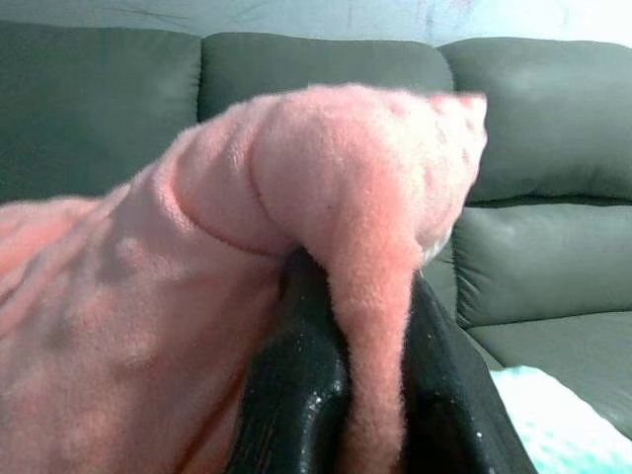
### i need the depth for the spot at pixel (447, 225)
(Unit: centimeters) Return JSON.
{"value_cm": 9.7}

### distance from camera to the spot at pixel (21, 329)? (Unit: centimeters) Return JSON.
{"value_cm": 10.2}

### Compared with the spot at pixel (523, 219), is the spot at pixel (39, 401) closer to the camera? Return JSON.
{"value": true}

### Give me the depth of the spot at pixel (511, 15). (Unit: centimeters) Return JSON.
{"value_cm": 100.2}

